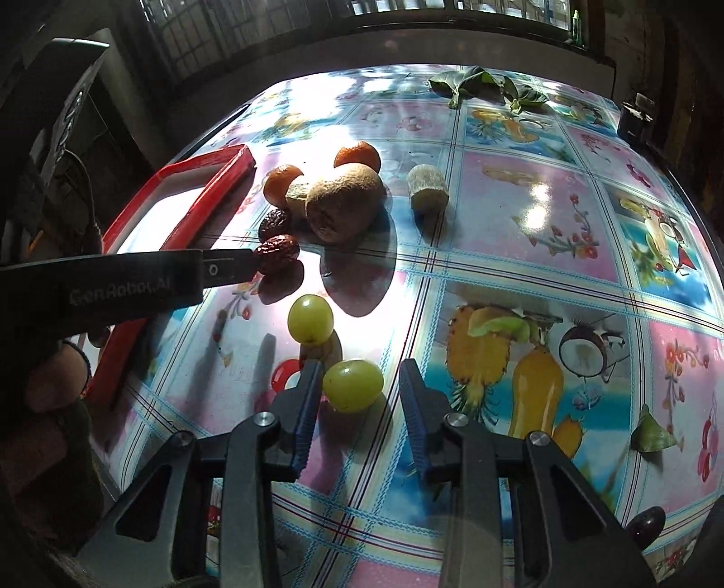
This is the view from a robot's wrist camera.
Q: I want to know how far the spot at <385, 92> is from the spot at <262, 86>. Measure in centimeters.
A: My estimate is 126.8 cm.
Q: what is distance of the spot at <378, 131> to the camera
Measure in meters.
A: Its depth is about 0.269 m.
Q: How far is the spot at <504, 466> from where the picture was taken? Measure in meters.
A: 0.063 m.
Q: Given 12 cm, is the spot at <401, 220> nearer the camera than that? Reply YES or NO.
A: NO.
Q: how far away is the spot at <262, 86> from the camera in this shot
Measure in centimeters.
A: It's about 112.6 cm away.
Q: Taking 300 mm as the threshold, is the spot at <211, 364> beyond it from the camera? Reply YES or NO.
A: NO.
